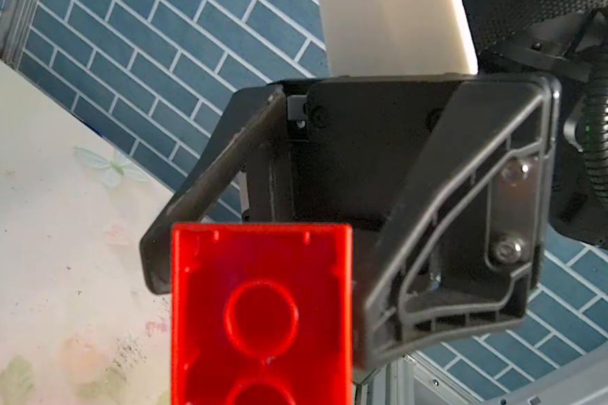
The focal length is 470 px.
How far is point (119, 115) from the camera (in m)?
0.75
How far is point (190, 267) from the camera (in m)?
0.08
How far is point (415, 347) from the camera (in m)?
0.12
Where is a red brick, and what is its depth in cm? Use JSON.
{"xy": [263, 363], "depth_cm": 7.8}
